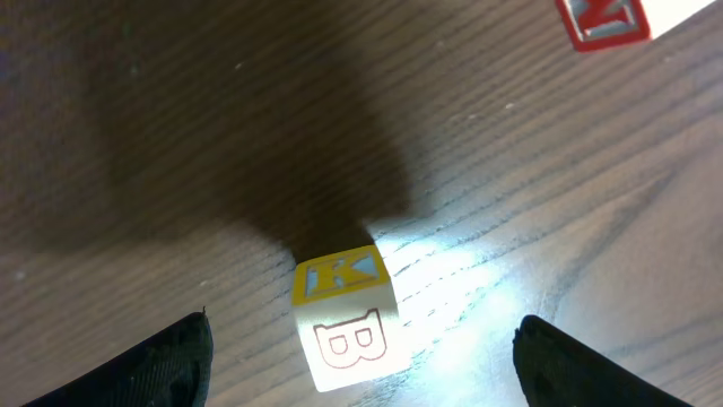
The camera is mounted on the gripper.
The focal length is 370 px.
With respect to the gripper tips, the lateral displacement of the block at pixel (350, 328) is 0.3 cm left.
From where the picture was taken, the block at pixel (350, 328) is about 10.5 cm away.
